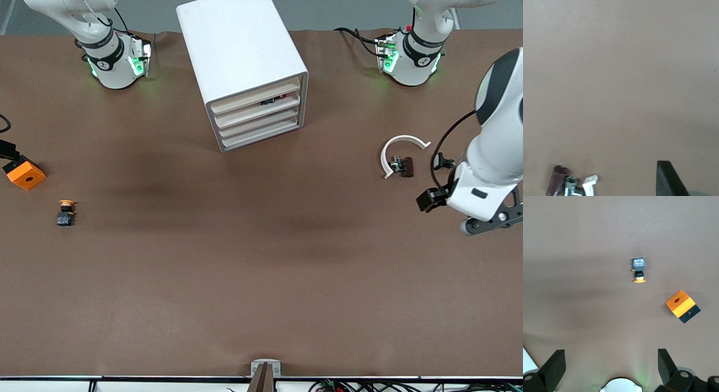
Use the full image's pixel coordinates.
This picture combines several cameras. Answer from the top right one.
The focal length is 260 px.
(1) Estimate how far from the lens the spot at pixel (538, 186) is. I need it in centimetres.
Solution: Around 55.2 centimetres
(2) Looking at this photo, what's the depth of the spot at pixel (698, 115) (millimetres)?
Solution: Around 501 millimetres
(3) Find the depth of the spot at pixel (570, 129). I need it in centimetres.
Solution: Around 52.0 centimetres
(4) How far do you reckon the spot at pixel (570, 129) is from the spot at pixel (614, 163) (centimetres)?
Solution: Around 11.0 centimetres
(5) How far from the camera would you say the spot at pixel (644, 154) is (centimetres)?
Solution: Around 52.3 centimetres
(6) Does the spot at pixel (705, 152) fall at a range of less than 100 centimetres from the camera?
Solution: Yes
